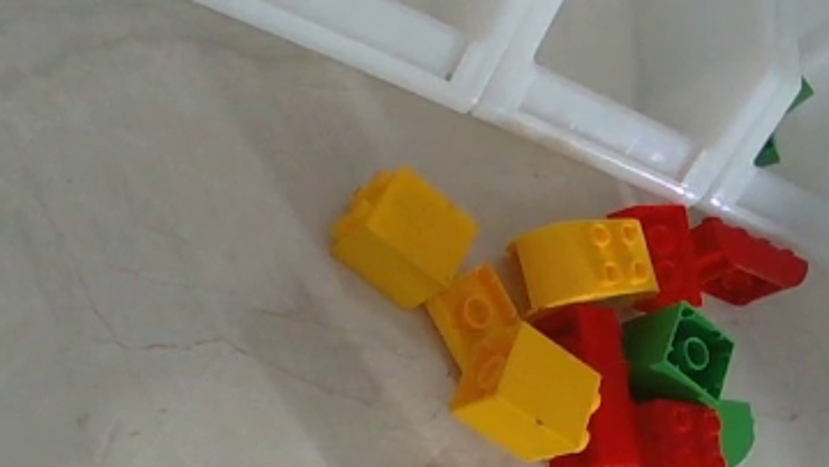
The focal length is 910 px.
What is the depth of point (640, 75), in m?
0.463
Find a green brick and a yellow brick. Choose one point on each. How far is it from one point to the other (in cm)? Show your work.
Green brick: pixel (677, 352), depth ≈ 36.7 cm
Yellow brick: pixel (405, 236), depth ≈ 32.7 cm
Offset across the image ≈ 12.0 cm
Depth offset = 36.7 - 32.7 = 4.0 cm
Distance = √(offset across the image² + depth offset²) = √(12.0² + 4.0²) = 12.6 cm
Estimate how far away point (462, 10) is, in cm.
38.2
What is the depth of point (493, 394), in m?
0.312
